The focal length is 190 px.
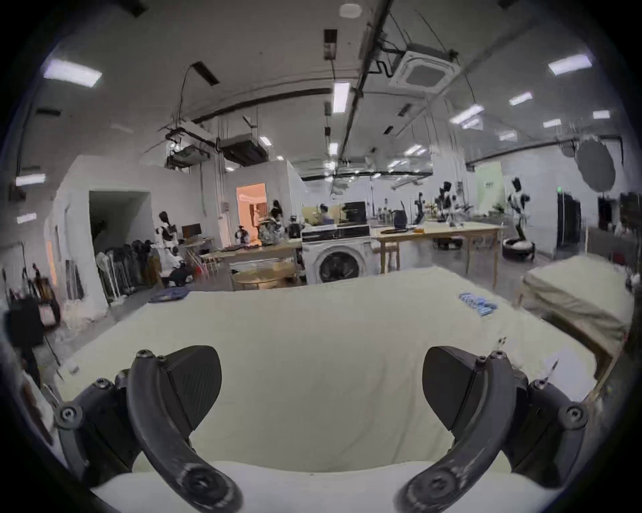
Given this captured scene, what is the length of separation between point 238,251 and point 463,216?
14.878 ft

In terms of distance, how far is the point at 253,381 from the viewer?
425mm

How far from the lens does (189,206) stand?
501.0cm

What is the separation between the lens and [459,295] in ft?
2.351

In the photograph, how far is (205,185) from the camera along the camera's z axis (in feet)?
17.621

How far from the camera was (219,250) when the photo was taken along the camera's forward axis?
185.0 cm

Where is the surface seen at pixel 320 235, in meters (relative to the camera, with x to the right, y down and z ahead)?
(-0.007, -0.172, 1.567)

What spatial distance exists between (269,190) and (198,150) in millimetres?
2789

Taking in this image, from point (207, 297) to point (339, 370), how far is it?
97.6cm

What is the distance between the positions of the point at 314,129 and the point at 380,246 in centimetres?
804.0

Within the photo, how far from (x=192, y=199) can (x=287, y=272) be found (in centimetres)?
540.2

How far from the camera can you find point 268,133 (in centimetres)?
716.2

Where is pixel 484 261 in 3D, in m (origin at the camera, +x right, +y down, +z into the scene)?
(3.020, 0.087, 2.675)

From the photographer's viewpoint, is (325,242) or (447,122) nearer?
(325,242)

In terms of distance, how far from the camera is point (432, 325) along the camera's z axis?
56.7 centimetres

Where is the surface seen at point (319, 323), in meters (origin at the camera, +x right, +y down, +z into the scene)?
(-0.007, 0.260, 0.705)

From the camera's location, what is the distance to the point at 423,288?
33.77 inches

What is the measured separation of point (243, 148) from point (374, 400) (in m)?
6.089

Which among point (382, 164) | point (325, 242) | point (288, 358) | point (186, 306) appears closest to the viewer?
point (288, 358)

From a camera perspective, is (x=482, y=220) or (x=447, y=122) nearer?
(x=482, y=220)

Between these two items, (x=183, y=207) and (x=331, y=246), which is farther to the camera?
(x=183, y=207)

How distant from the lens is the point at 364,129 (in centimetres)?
744.9

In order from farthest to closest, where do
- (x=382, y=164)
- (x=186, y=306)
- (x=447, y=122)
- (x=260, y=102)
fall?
(x=382, y=164) > (x=447, y=122) > (x=260, y=102) > (x=186, y=306)
